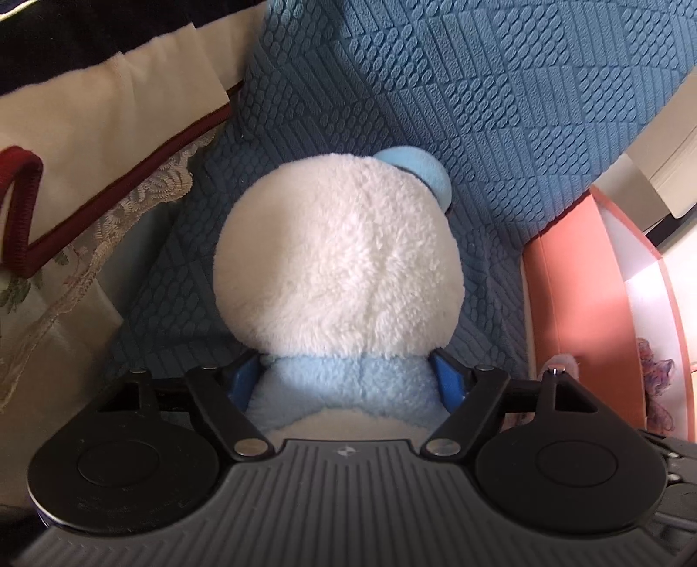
Question: How much larger is the depth of the surface at (472, 213) than that of the surface at (616, 286)?
A: 11 cm
B: 5 cm
Answer: A

Question: How much larger is the depth of the surface at (498, 48) than that of the surface at (461, 378)?
A: 7 cm
B: 10 cm
Answer: B

Question: How much larger is the depth of the surface at (210, 295) than that of the surface at (243, 285)?
A: 15 cm
B: 6 cm
C: 10 cm
Answer: C

Question: Distance from camera to the surface at (216, 326): does it exceed 8.4 cm?
A: Yes
B: No
Answer: A

